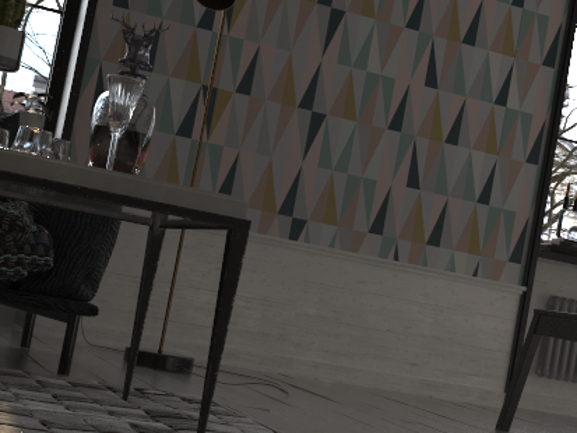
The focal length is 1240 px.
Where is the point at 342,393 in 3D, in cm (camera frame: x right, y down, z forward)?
(22, 71, 496)

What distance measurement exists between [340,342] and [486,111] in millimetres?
1329

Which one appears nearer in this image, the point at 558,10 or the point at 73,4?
the point at 73,4

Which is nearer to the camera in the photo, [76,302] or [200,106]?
[76,302]

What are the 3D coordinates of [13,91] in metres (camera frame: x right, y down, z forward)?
(-7.85, -3.58, 35.63)

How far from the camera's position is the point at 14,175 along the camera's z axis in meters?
2.28

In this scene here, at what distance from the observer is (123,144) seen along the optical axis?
2866 mm

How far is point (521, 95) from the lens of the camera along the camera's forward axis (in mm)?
5982

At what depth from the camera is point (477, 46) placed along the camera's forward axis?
590 centimetres

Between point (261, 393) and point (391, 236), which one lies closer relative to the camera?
point (261, 393)

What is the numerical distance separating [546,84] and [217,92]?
1.68 meters

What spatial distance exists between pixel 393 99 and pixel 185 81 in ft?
3.28

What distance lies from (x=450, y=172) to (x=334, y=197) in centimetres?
61

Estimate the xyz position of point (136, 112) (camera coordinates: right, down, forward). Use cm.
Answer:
(-35, -24, 287)

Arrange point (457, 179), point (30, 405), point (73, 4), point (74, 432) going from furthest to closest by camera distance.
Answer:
point (457, 179) → point (73, 4) → point (30, 405) → point (74, 432)

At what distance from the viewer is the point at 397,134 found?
5.77 m

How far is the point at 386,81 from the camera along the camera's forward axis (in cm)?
575

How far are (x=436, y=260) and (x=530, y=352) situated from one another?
142cm

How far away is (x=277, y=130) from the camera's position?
18.3 feet

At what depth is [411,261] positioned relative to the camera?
5783mm

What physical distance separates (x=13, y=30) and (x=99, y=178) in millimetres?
2981

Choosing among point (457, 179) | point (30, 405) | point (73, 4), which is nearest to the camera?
point (30, 405)

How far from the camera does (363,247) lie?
18.7 feet
